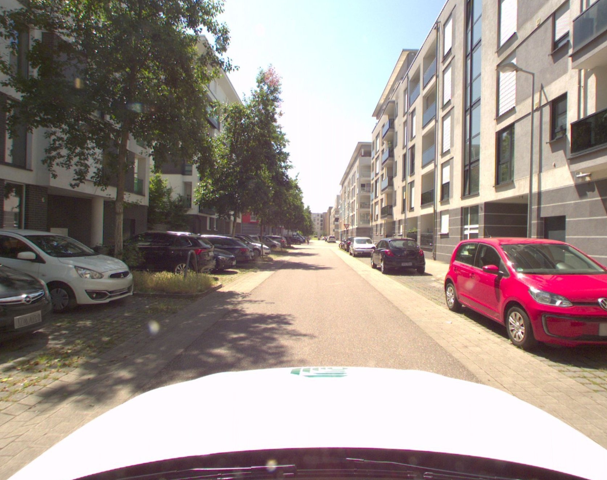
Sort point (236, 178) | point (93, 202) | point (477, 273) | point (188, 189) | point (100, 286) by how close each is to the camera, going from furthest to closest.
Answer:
point (188, 189)
point (236, 178)
point (93, 202)
point (100, 286)
point (477, 273)

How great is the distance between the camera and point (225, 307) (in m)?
7.53

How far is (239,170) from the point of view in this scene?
67.0ft

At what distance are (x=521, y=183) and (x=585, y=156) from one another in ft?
13.0

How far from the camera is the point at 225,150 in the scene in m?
11.1

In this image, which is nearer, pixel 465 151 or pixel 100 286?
pixel 100 286

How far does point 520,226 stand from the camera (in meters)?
15.4

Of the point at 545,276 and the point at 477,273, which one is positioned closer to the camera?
the point at 545,276

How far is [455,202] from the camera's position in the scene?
18.9m

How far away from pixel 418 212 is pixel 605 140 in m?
17.4

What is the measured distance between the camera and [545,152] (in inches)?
448

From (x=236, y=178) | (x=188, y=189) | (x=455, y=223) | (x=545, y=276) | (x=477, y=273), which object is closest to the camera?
(x=545, y=276)

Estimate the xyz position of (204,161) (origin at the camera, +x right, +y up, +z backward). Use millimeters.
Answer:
(-3167, 2510, -11451)

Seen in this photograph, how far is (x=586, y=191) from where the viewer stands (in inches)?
377

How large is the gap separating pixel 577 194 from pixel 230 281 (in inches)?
424

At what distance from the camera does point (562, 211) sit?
1047cm

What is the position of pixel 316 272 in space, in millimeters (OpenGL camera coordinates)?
(582, -1328, -14853)

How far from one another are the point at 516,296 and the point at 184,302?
6.43 m

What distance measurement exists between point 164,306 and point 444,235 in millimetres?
17281

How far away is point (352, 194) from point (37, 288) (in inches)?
2811

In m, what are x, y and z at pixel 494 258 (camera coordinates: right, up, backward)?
(3.23, -0.30, -5.84)

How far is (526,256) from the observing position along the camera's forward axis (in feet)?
20.6
